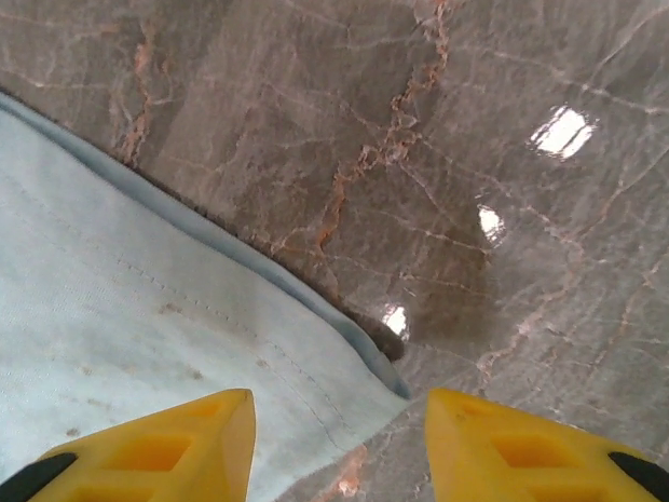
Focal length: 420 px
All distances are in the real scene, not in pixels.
Distance (the spot at pixel (296, 471), the spot at pixel (329, 14)) = 12.1 centimeters
depth separation the spot at pixel (649, 464) to the spot at pixel (275, 159) = 3.1 centimeters
deeper object, the spot at pixel (36, 485) vs the spot at pixel (82, 336) = the spot at pixel (82, 336)
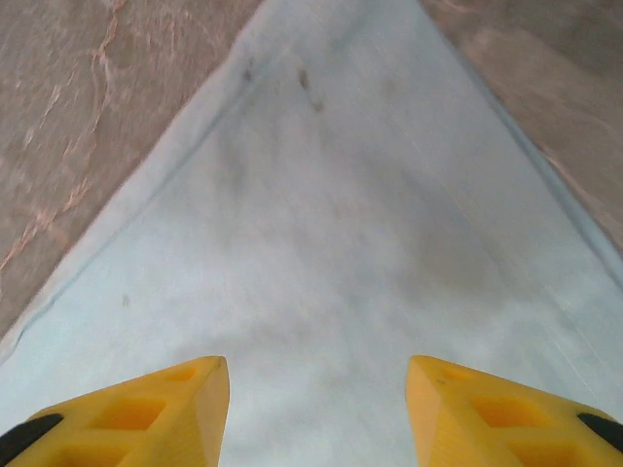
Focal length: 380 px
Distance (the spot at pixel (73, 67), the spot at pixel (217, 16)) = 5.7 centimeters
depth separation the spot at pixel (279, 68) to the spot at pixel (73, 67) = 2.0 centimeters
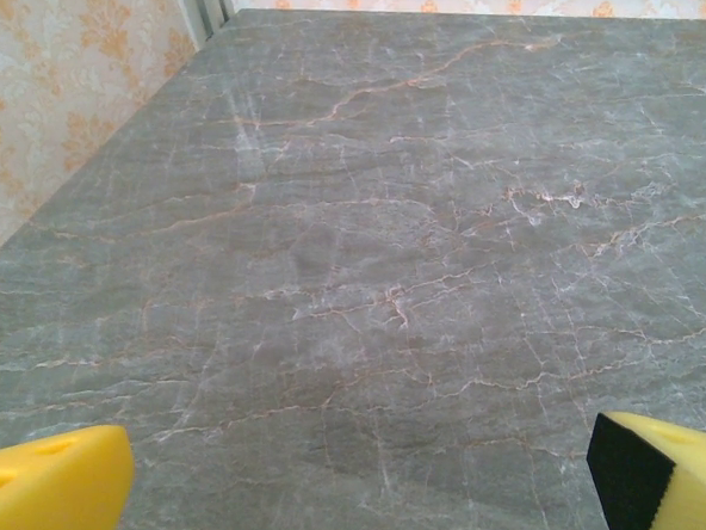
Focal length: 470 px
Distance (the spot at pixel (402, 227), the spot at pixel (630, 504)) = 16.9 centimeters
